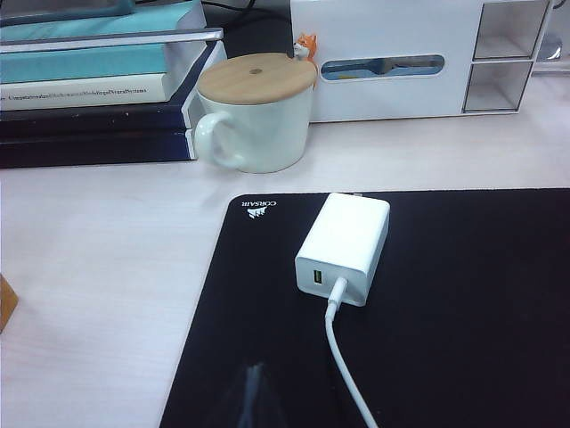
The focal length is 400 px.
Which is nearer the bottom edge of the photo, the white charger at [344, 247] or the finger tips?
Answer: the finger tips
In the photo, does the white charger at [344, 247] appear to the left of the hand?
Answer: no
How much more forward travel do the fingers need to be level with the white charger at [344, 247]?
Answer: ~5 inches
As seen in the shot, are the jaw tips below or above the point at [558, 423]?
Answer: above
